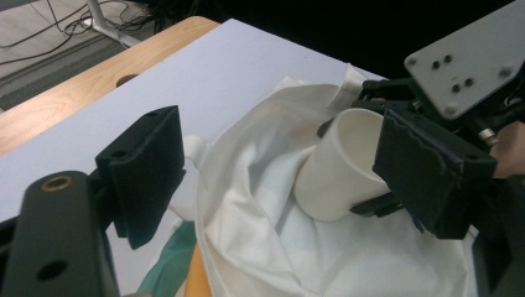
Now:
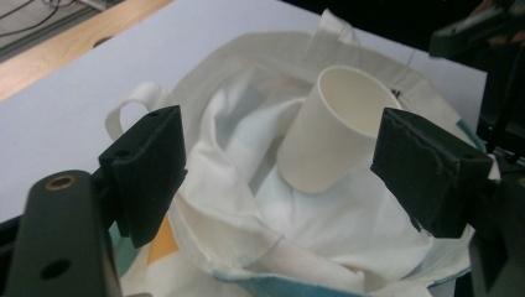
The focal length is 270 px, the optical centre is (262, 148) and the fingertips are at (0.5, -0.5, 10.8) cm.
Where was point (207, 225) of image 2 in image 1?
[245, 284]
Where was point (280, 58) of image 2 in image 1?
[307, 107]
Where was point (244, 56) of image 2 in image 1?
[277, 105]
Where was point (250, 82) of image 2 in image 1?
[278, 129]
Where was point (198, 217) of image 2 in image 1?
[236, 273]
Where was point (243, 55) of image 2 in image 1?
[276, 104]
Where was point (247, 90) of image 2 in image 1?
[275, 137]
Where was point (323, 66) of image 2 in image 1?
[343, 109]
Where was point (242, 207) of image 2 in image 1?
[273, 258]
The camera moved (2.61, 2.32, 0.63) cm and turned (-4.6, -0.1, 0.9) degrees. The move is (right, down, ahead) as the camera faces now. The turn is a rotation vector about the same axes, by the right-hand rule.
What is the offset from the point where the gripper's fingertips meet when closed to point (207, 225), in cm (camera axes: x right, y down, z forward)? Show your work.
Match in image 1: (245, 284)
Lens distortion: small
With the camera's turn undone = (245, 284) rotated by (4.6, 0.1, -0.9) degrees = (248, 258)
Shift in x = 248 − 207 = 41 px
Pixels from centre = 248 − 262 = -14 px
Depth = (focal length × move right − pixels from centre × move ahead) ÷ shift = (270 × 2.61 − (-14) × 0.63) ÷ 41 = (704.7 − (-8.82)) ÷ 41 = 713.52 ÷ 41 = 17.4 cm
Right of the camera = (x − centre x) × depth ÷ focal length = (207 − 262) × 17.4 ÷ 270 = -3.5 cm
Down from the camera = (y − centre y) × depth ÷ focal length = (225 − 148) × 17.4 ÷ 270 = 5.0 cm
Offset = (right, down, depth) − fingertips = (-3.5, 5.0, 17.4) − (0.5, -0.5, 10.8) = (-4.0, 5.5, 6.6) cm
Between the fingers? no
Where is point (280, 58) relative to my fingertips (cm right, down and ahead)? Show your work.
Match in image 1: (307, 107)
Lens distortion: small
With the camera's turn undone = (307, 107) rotated by (4.6, 0.1, -0.9) degrees = (307, 84)
Shift in x = 307 − 280 = 27 px
Pixels from centre = 307 − 262 = 45 px
Depth = (focal length × move right − pixels from centre × move ahead) ÷ shift = (270 × 2.61 − 45 × 0.63) ÷ 27 = (704.7 − 28.35) ÷ 27 = 676.35 ÷ 27 = 25.1 cm
Right of the camera = (x − centre x) × depth ÷ focal length = (280 − 262) × 25.1 ÷ 270 = 1.7 cm
Down from the camera = (y − centre y) × depth ÷ focal length = (58 − 148) × 25.1 ÷ 270 = -8.4 cm
Offset = (right, down, depth) − fingertips = (1.7, -8.4, 25.1) − (0.5, -0.5, 10.8) = (1.2, -7.9, 14.3) cm
Between the fingers? no
